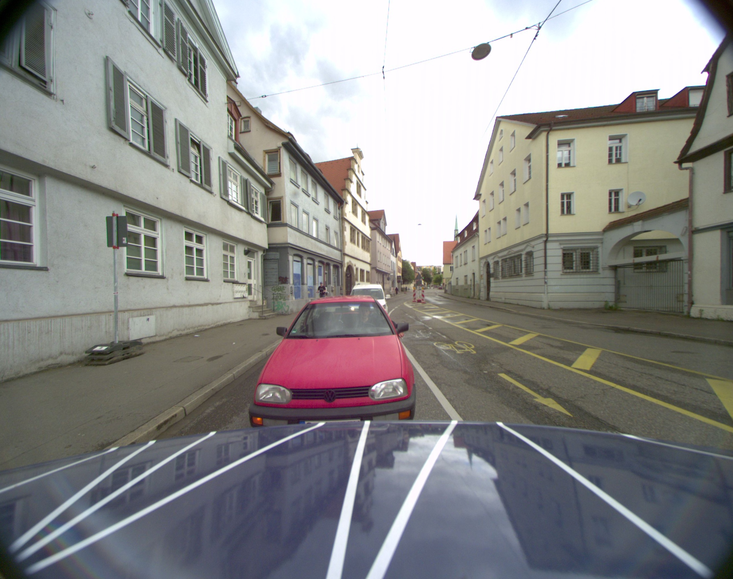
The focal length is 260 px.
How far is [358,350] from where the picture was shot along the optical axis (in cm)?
313

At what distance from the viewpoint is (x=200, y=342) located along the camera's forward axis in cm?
760

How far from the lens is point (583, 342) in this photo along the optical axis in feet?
24.5

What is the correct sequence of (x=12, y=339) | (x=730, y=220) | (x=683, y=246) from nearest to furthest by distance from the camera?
1. (x=12, y=339)
2. (x=730, y=220)
3. (x=683, y=246)

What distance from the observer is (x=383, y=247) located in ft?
136

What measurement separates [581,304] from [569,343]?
1066 cm

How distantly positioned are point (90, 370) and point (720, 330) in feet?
56.7

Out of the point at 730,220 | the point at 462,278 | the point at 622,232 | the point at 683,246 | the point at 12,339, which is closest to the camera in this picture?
the point at 12,339

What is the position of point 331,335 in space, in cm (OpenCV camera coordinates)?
(-63, 74, 440)

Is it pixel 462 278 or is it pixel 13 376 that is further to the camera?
pixel 462 278

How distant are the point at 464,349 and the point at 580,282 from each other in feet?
44.0

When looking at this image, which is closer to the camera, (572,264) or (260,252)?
(260,252)

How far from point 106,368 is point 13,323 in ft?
4.70

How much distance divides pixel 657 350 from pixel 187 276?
1341 cm

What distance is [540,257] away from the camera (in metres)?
16.0

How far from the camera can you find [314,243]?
17.9 metres

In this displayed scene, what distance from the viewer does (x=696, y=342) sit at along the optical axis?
7.16 m

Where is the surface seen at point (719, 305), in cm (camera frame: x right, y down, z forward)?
(1327, 51, 972)

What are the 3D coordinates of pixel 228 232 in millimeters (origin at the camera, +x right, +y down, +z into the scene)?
(-5457, -2346, 10044)

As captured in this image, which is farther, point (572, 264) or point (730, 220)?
point (572, 264)

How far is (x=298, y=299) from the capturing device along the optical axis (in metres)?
15.6

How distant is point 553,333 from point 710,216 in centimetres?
813

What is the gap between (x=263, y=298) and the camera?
1345 cm
